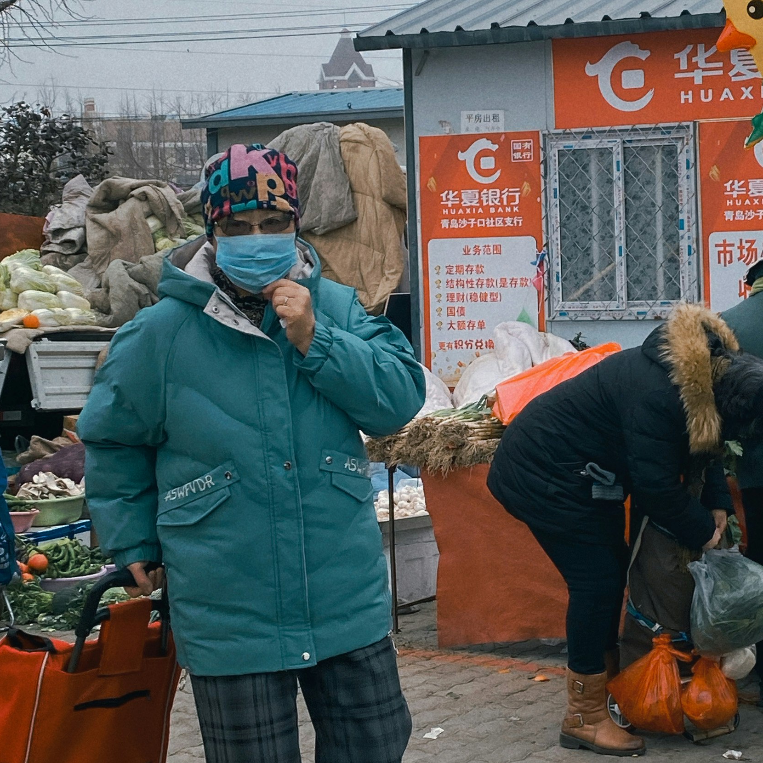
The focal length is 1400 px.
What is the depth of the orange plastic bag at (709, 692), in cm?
540.2
